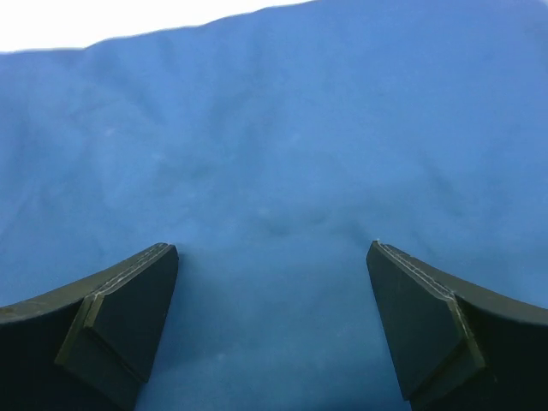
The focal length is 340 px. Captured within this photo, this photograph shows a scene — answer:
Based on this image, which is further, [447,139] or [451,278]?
[447,139]

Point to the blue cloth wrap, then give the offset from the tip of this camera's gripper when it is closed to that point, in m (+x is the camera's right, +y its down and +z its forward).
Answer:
[282, 128], offset (0.008, -0.054, 0.010)

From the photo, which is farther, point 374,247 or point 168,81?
point 168,81

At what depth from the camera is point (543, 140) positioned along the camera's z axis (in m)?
0.15

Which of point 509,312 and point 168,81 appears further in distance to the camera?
point 168,81

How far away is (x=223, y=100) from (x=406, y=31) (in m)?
0.11

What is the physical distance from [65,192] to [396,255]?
0.470 ft

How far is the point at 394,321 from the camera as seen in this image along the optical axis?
12.0 cm

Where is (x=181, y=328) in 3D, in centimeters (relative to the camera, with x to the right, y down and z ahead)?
(-3.4, 4.7, 12.8)

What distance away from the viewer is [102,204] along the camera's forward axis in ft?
0.48

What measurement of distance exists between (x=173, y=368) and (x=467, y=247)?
124 millimetres

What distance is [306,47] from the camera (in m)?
0.18

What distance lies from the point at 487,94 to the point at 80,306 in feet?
0.61

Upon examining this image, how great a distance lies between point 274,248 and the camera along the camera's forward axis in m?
0.14

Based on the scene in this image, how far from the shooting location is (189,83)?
17.0 centimetres

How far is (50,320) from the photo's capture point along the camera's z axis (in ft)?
0.22

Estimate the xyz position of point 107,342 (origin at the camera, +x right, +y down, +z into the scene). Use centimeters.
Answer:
(-4.4, 3.7, 8.9)

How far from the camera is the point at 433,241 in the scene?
139 mm
